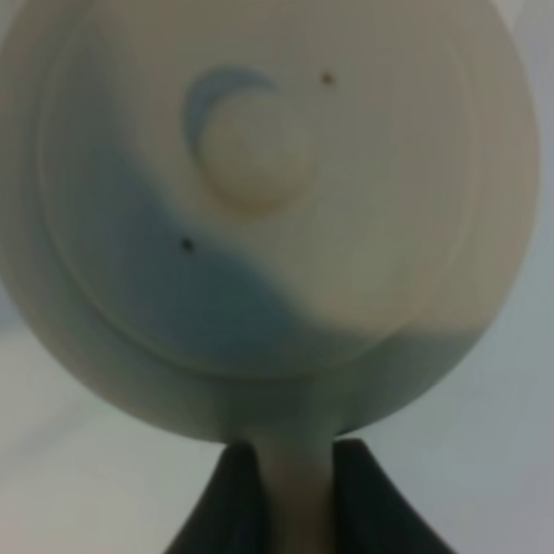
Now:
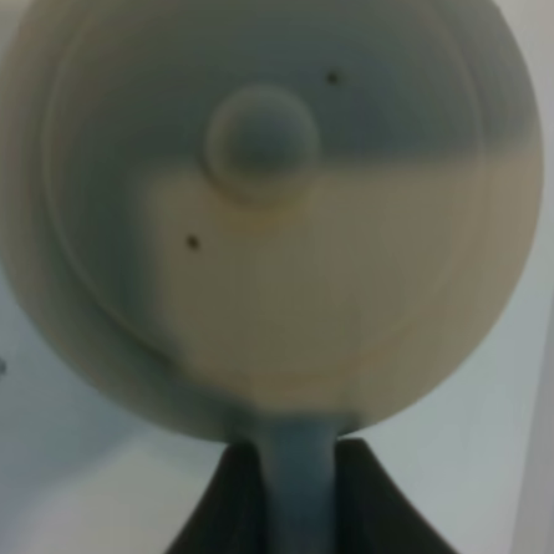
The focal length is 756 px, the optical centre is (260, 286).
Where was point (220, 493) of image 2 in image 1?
on the gripper
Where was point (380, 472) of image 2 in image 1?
on the gripper
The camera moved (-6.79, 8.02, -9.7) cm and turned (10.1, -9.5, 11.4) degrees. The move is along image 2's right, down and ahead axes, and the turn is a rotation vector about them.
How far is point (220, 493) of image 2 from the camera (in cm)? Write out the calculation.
Match in image 1: it moves with the camera, so can't triangulate
Depth by eye ≈ 9.8 cm
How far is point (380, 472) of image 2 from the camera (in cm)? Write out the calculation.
Match in image 1: it moves with the camera, so can't triangulate
Depth by eye ≈ 10.3 cm
